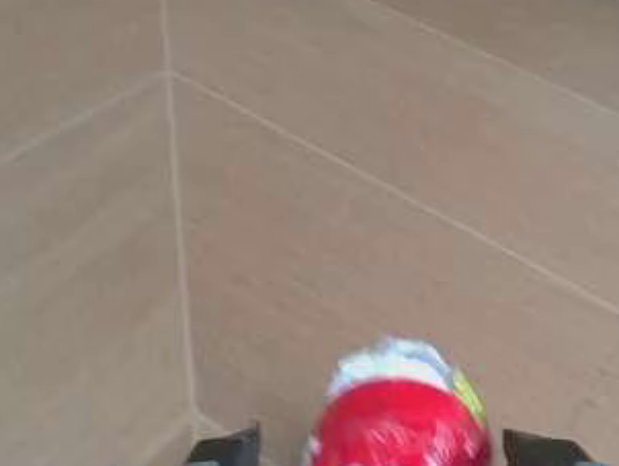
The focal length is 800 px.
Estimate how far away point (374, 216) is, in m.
0.329
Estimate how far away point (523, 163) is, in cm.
37.1
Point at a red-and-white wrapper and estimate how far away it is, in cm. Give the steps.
Position in the image: (394, 434)
Edges: (312, 432), (488, 432)
Apparent size = 488 - 312 = 176 px
True size ≈ 4.6 cm
Depth = focal length × true size / apparent size = 800 × 4.6 / 176 = 20.9 cm
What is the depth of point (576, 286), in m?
0.317
